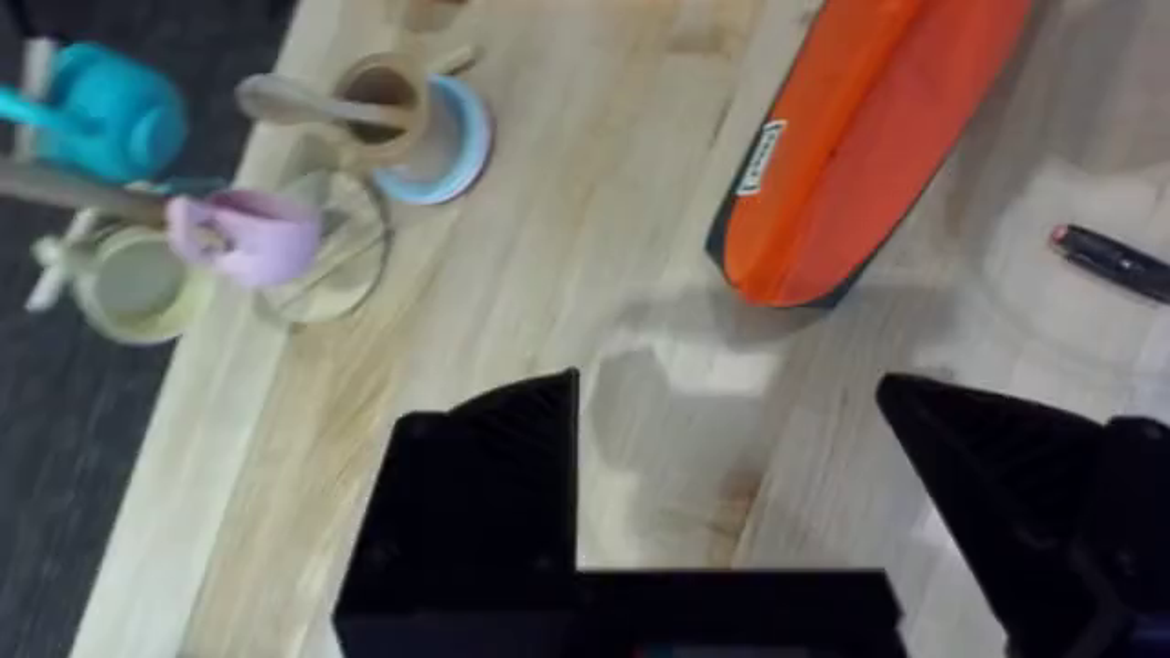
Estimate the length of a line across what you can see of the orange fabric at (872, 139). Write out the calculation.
Physical size ≈ 7.8 cm
Opposite edges: (786, 86), (930, 176)
Size in the image = √((930 - 786)² + (176 - 86)²) = 170 px
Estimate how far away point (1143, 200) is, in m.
0.317
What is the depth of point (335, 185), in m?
0.440
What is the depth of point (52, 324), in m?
1.532
